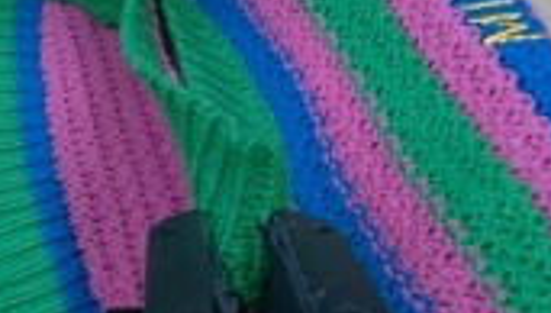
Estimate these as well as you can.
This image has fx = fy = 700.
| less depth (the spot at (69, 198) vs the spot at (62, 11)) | The spot at (69, 198). |
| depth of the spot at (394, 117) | 162 mm. |
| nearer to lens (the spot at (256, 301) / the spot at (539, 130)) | The spot at (256, 301). |
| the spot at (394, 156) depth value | 157 mm. |
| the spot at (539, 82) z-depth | 161 mm. |
